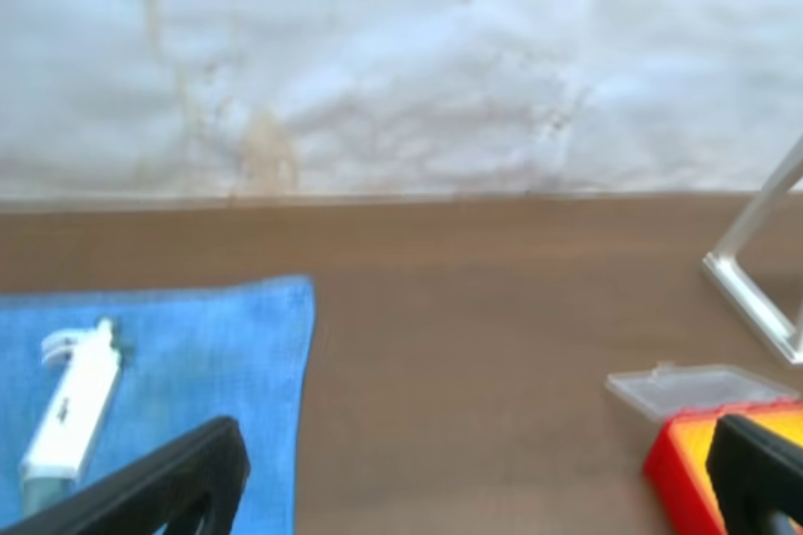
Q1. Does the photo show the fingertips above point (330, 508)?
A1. Yes.

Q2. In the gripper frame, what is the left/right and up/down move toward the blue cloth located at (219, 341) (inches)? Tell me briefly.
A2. You'd move 9.5in to the left and 7.0in down.

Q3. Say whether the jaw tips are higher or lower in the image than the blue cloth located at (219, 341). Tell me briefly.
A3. The jaw tips are lower in the image.

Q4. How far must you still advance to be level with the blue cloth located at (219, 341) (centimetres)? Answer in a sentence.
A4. Counting only the direction the gripper points, the blue cloth located at (219, 341) is ahead of the jaw tips by 27.3cm.

